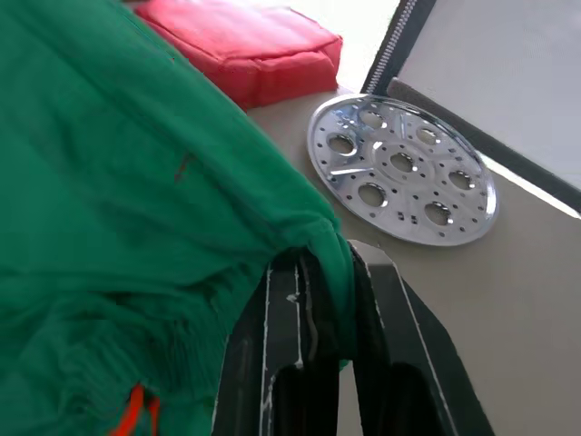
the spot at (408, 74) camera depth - 46.7cm.
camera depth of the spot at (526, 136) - 42.3cm.
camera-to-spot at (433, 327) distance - 6.4cm.
